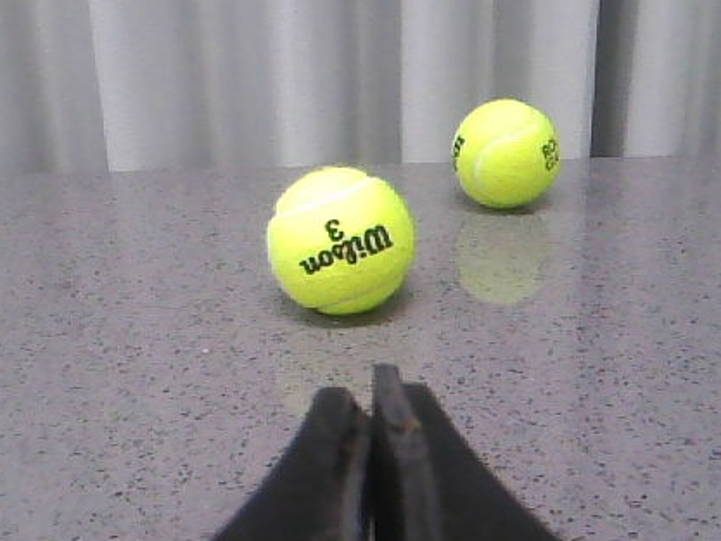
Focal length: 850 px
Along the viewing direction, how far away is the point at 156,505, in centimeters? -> 26.9
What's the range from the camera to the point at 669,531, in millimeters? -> 249
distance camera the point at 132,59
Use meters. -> 0.640
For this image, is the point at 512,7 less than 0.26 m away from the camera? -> no
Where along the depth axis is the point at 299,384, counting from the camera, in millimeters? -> 337
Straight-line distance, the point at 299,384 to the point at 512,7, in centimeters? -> 41.8
